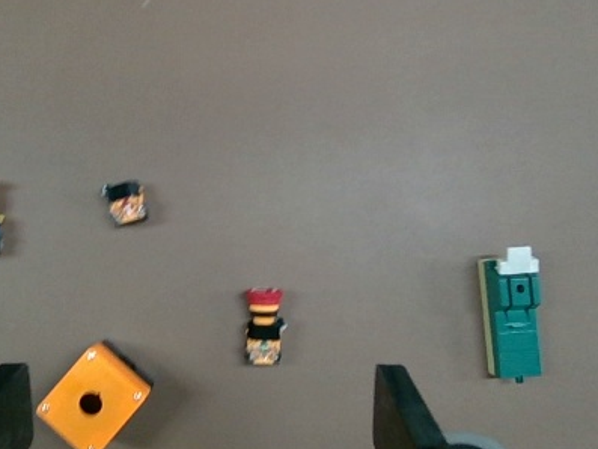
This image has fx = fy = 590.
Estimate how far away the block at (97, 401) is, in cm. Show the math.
True size ≈ 7.2 cm
Edge pixels: (67, 374), (124, 425)
Apparent size = √((124 - 67)² + (425 - 374)²) = 76 px
Depth = focal length × true size / apparent size = 590 × 7.2 / 76 = 55.9 cm
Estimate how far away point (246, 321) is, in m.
0.613
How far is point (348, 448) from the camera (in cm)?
59.9
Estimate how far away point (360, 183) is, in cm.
63.1
